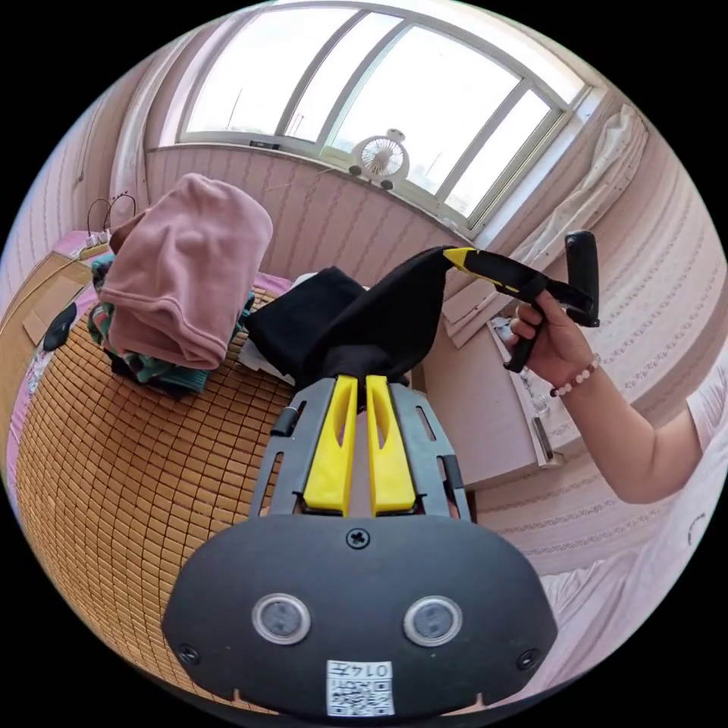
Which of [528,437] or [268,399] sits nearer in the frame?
[268,399]

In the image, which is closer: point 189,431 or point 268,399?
point 189,431

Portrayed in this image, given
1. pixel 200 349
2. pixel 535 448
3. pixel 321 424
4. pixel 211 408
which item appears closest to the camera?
pixel 321 424

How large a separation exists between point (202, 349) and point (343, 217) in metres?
0.991

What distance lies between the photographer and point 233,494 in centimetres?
26.2

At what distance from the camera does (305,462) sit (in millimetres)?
70

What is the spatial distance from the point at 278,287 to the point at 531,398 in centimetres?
99.0

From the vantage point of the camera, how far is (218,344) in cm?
24.4

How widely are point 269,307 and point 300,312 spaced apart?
55 millimetres

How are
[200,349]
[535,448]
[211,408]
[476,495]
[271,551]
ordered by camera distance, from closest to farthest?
[271,551]
[200,349]
[211,408]
[535,448]
[476,495]

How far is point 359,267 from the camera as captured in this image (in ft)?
3.611

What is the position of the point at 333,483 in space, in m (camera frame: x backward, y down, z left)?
(-0.065, 0.037, 0.011)

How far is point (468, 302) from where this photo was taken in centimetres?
104.7

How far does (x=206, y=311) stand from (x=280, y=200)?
98.4 centimetres

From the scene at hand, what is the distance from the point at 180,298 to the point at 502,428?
1043 mm

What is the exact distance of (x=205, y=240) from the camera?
8.60 inches

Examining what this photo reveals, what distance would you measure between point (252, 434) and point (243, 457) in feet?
0.140

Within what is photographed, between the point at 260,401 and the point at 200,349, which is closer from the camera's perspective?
the point at 200,349

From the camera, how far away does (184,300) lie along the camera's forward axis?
20.5cm

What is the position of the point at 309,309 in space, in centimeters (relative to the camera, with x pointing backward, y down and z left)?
(-36.4, -11.2, 10.1)

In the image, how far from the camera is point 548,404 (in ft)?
2.129

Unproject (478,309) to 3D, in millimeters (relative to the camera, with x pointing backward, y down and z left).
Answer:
(-989, -323, -583)

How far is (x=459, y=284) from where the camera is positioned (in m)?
1.083
